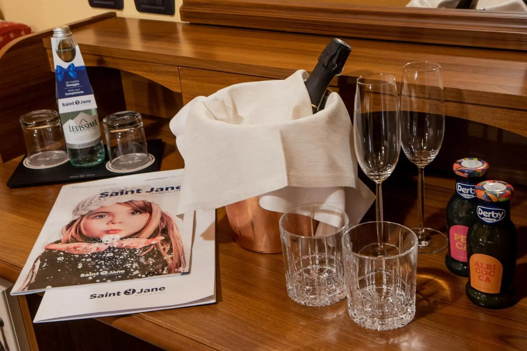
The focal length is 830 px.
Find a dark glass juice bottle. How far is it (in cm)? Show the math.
Pixel: (492, 248)
Edge pixels: (490, 308), (494, 180)
Size in the image = √((494 - 490)² + (308 - 180)²) = 128 px
Actual size ≈ 14.2 cm
Depth = focal length · actual size / size in the image = 830 · 14.2 / 128 = 92.1 cm
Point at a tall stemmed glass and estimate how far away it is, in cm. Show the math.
Pixel: (423, 133)
Edge pixels: (420, 62), (428, 252)
Size in the image = √((428 - 420)² + (252 - 62)²) = 190 px
Actual size ≈ 23.2 cm
Depth = focal length · actual size / size in the image = 830 · 23.2 / 190 = 101.3 cm
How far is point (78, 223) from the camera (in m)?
1.149
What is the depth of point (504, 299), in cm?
93.7
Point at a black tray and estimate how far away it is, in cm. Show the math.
Pixel: (78, 172)
Edge pixels: (7, 182), (162, 156)
Size in the image = √((162 - 7)² + (182 - 156)²) = 157 px
Actual size ≈ 24.9 cm
Depth = focal length · actual size / size in the image = 830 · 24.9 / 157 = 131.6 cm
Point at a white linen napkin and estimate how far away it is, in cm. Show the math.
Pixel: (268, 149)
Edge pixels: (172, 130), (355, 162)
Size in the image = √((355 - 172)² + (162 - 130)²) = 186 px
Actual size ≈ 22.6 cm
Depth = focal length · actual size / size in the image = 830 · 22.6 / 186 = 100.8 cm
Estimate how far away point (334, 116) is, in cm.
100.4
